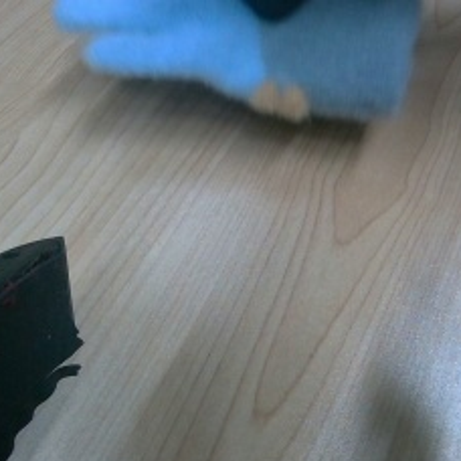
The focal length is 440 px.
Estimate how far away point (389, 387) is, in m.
0.116
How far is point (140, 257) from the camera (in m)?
0.141
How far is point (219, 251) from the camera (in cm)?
14.1
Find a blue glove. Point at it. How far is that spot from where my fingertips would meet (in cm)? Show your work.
Where the fingertips would meet: pixel (276, 272), depth ≈ 11.4 cm
Blue glove: pixel (320, 63), depth ≈ 14.2 cm
Ahead = object depth - fingertip depth = 14.2 - 11.4 = 2.8 cm
Right of the fingertips ≈ 1.7 cm
Down from the fingertips ≈ -6.6 cm
Distance = √(ahead² + right² + down²) = √(2.8² + 1.7² + (-6.6)²) = 7.4 cm
